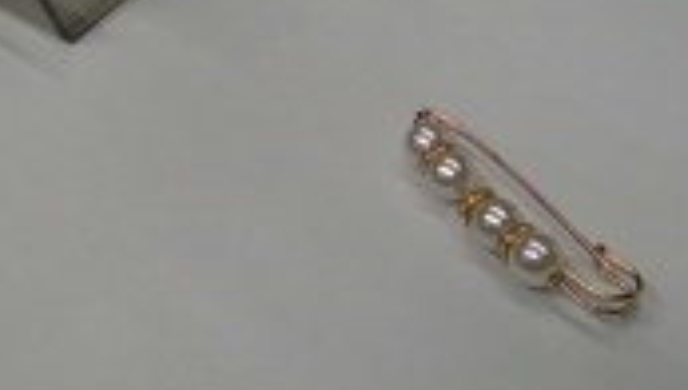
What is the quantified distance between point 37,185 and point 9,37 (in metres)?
0.089

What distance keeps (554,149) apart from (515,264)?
3.9cm

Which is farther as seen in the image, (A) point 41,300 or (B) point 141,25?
(B) point 141,25

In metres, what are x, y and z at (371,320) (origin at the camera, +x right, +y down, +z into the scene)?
(0.006, 0.027, 0.189)

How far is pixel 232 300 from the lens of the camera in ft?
0.660

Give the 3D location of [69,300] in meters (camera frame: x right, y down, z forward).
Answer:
(-0.070, 0.027, 0.212)

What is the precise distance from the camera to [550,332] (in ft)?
0.582

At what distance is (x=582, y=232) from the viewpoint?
193 millimetres

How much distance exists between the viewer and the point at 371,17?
265mm

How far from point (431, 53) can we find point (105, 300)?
11.2 cm

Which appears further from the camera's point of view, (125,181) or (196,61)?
(196,61)

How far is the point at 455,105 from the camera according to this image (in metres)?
0.230

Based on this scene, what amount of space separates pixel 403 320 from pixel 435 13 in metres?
0.108

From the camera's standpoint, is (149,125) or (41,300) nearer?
(41,300)

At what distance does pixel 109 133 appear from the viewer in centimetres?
25.6

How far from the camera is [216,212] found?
22.3 cm

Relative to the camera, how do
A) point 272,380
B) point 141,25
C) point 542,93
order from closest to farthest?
point 272,380, point 542,93, point 141,25

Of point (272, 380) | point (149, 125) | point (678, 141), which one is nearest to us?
point (272, 380)

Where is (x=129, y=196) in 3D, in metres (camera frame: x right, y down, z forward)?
(-0.059, 0.001, 0.234)

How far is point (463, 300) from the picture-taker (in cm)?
18.8

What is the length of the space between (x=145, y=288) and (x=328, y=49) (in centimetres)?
9.4

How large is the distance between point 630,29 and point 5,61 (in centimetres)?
20.4

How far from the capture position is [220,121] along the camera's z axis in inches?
9.75
